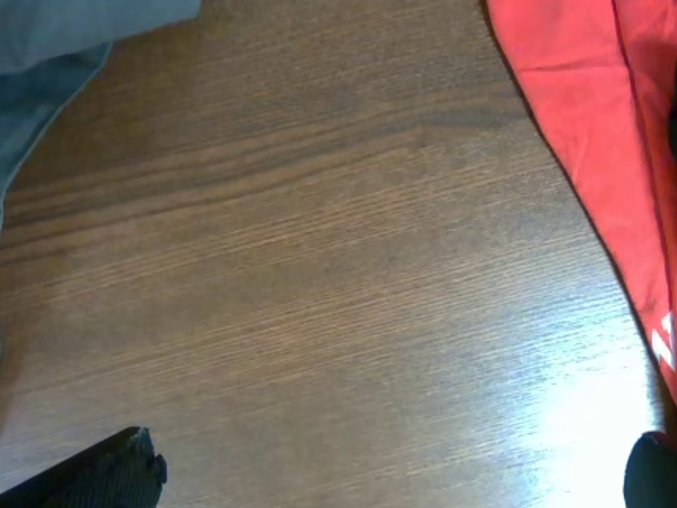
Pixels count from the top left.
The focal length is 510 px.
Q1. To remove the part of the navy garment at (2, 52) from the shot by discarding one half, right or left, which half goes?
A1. Left

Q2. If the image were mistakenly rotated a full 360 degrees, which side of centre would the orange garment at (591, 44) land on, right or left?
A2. Right

